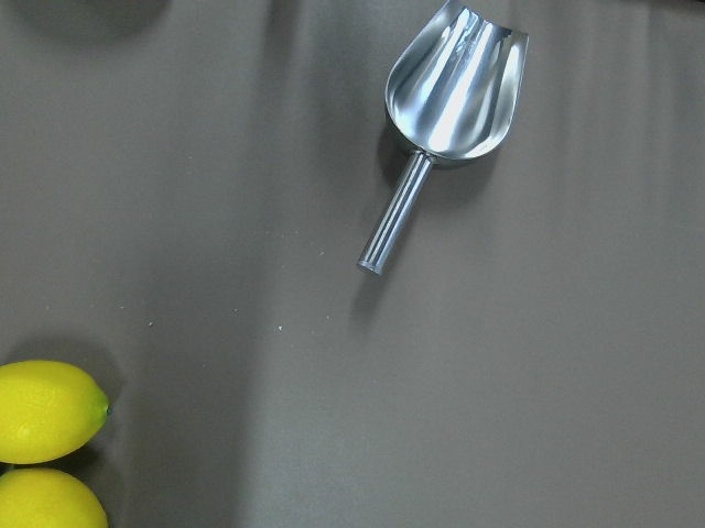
distance from camera to point <95, 384> = 0.36 m
point <335, 143> range from camera = 0.41 m
point-to-point distance point <335, 143>–point <357, 45> = 0.08 m
point <326, 117> depth value = 0.41 m
depth at point <357, 45> = 0.42 m
point <642, 386> observed depth = 0.41 m
depth reading for point <383, 200> = 0.41 m
